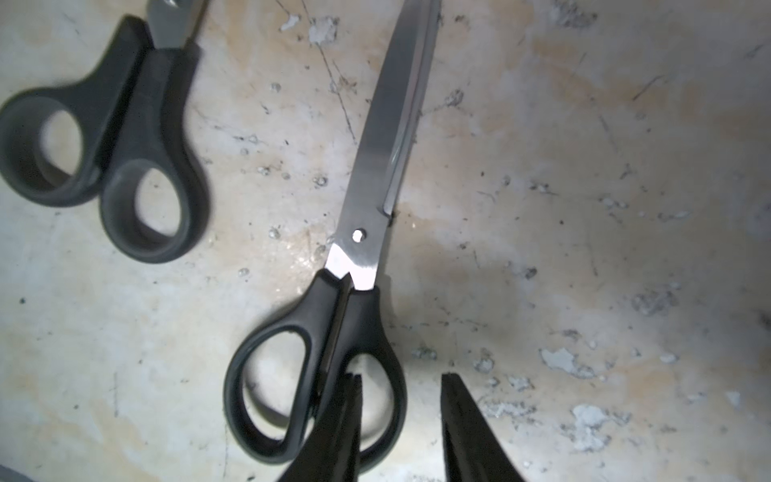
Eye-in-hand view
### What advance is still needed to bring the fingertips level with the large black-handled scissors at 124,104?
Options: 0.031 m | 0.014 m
0.031 m

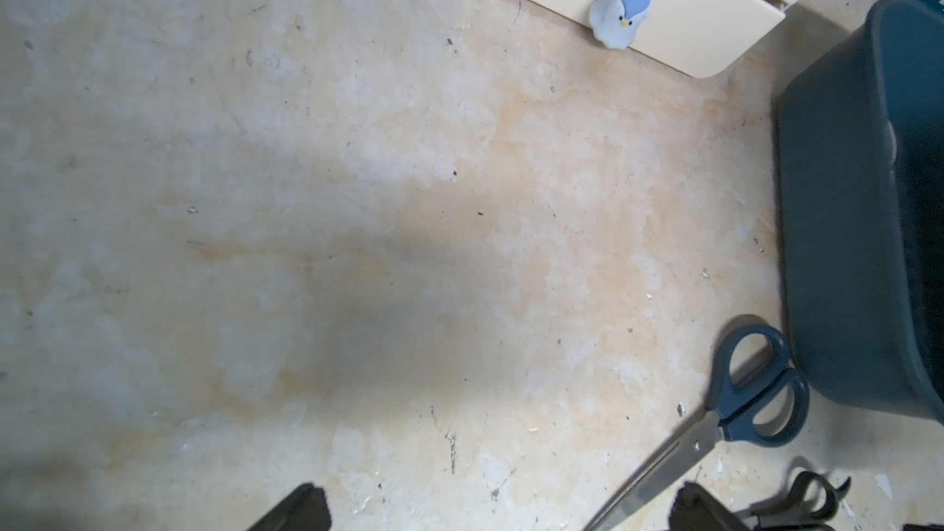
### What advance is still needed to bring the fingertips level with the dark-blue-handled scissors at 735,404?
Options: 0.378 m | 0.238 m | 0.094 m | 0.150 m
0.094 m

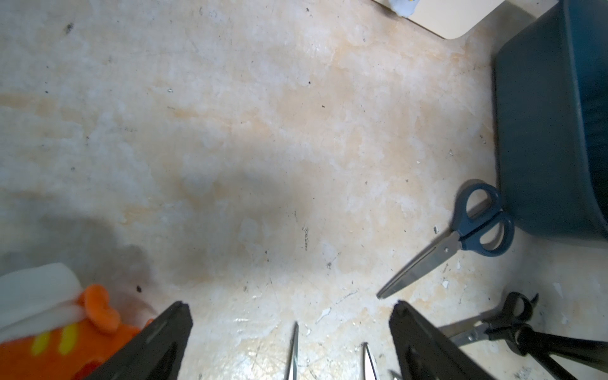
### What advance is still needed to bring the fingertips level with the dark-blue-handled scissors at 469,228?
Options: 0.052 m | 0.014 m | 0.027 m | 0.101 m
0.101 m

